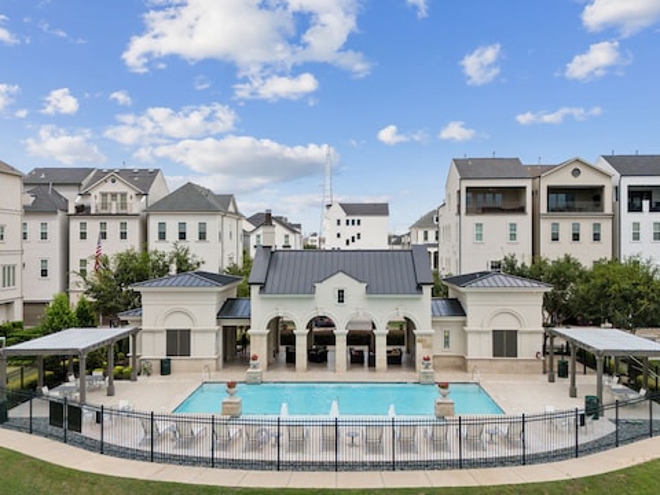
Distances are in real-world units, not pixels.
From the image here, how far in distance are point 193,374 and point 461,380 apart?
46.5 feet

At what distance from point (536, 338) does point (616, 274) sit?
7325 mm

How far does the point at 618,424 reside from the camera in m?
19.3

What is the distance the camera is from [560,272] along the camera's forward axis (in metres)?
37.4

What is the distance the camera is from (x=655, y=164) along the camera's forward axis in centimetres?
4841

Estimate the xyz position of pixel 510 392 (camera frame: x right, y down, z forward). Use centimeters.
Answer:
(840, 673, 2568)

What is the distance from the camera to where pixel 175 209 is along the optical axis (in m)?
50.8

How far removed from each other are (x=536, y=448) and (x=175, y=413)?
1373cm

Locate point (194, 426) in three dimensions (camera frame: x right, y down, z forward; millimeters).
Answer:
(-4720, 6264, 19535)

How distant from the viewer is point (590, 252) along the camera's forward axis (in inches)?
1874

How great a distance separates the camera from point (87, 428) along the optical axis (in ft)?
66.3

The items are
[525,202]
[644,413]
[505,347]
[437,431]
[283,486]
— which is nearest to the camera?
[283,486]

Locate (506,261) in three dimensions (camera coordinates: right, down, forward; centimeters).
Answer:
(1362, 112, 4264)

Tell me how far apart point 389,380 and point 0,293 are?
102ft

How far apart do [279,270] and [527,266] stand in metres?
21.0

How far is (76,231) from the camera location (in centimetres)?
5113

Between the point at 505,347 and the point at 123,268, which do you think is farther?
the point at 123,268

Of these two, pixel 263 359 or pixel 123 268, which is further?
pixel 123 268

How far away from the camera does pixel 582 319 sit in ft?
131

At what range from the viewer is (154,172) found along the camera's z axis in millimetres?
56963

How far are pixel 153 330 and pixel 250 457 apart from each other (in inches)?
606

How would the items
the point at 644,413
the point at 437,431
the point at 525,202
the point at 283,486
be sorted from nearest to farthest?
the point at 283,486, the point at 437,431, the point at 644,413, the point at 525,202

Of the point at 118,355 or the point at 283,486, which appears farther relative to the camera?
the point at 118,355
